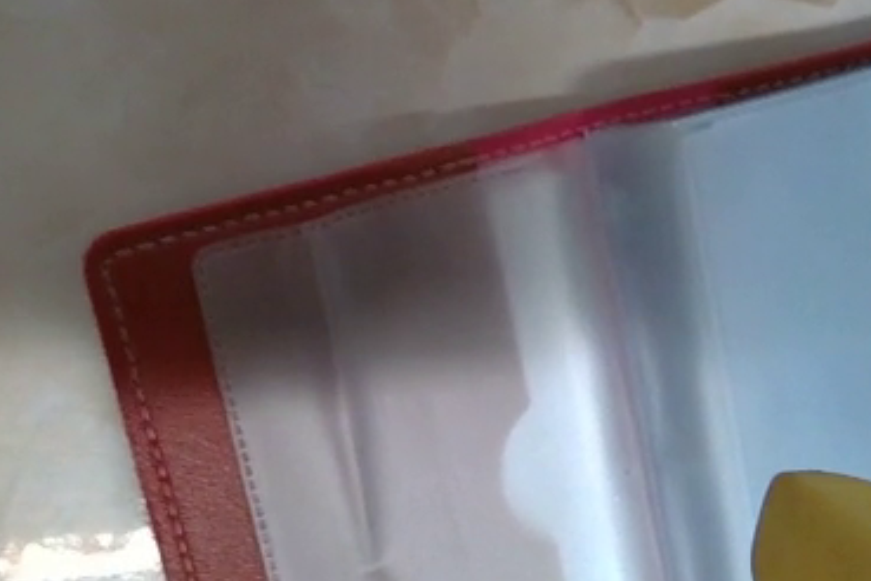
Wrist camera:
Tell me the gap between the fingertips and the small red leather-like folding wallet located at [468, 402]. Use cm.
Roughly 5.9 centimetres.
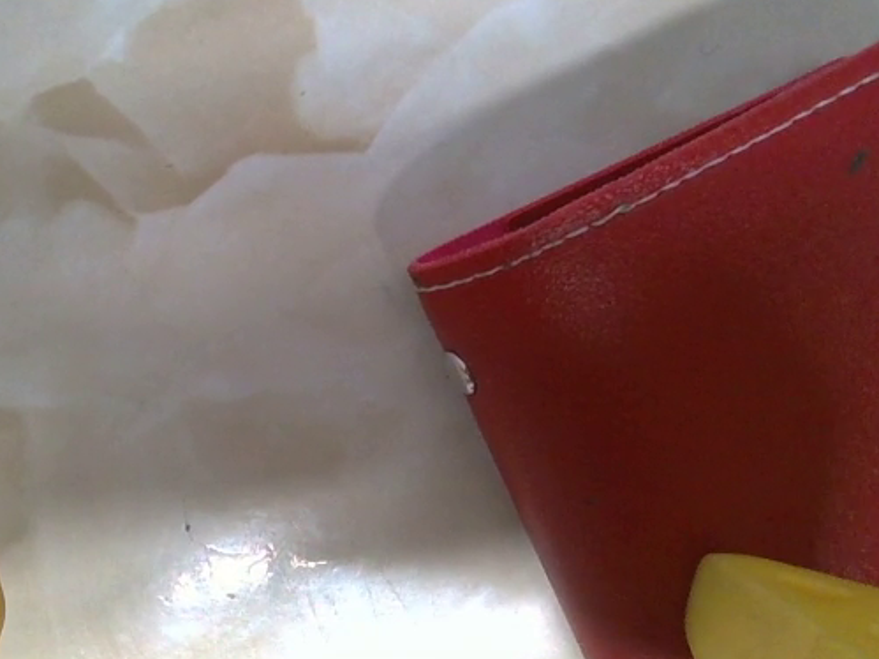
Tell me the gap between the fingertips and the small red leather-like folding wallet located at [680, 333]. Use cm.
Roughly 5.4 centimetres.
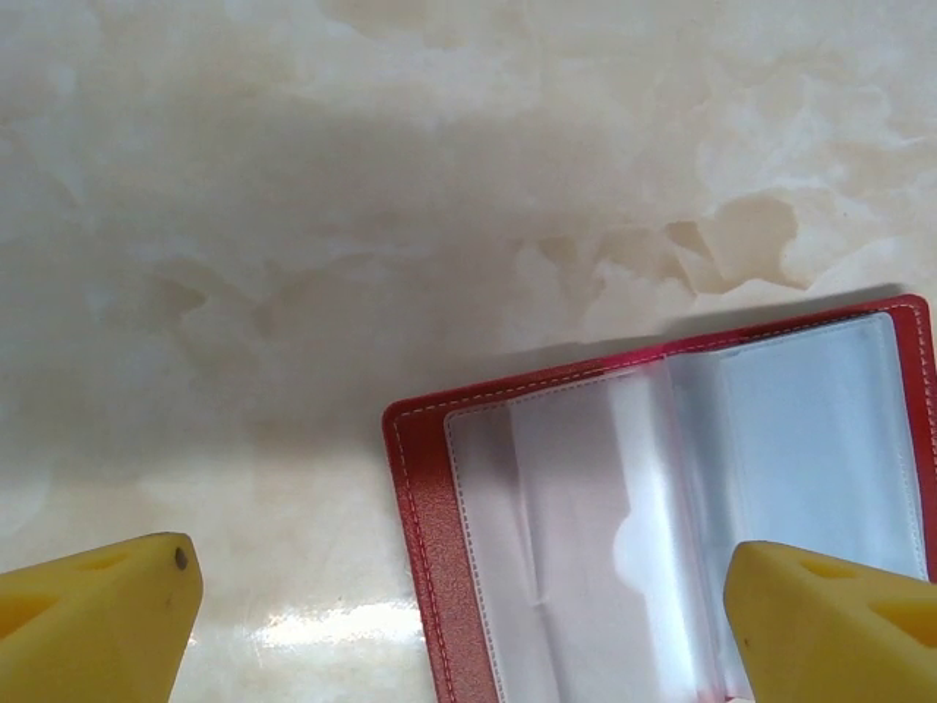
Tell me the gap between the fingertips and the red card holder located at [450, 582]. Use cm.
Roughly 6.3 centimetres.
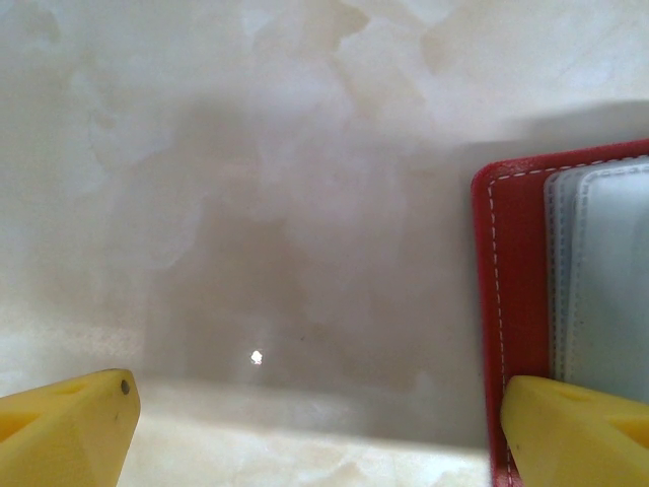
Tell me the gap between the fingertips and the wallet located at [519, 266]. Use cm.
Roughly 5.3 centimetres.
